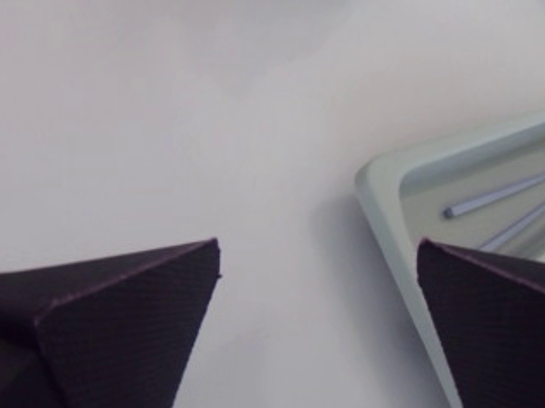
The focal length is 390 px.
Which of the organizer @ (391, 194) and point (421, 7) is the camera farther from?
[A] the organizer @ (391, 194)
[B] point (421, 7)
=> [B]
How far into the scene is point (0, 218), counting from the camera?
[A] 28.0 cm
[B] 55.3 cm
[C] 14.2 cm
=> [C]
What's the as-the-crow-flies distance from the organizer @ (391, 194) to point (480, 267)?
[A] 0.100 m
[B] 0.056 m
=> [A]
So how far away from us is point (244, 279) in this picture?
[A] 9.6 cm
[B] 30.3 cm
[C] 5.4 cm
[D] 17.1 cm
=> [D]
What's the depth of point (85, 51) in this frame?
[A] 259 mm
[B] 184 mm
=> [B]
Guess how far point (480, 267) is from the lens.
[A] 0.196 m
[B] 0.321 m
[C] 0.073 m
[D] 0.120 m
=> [C]
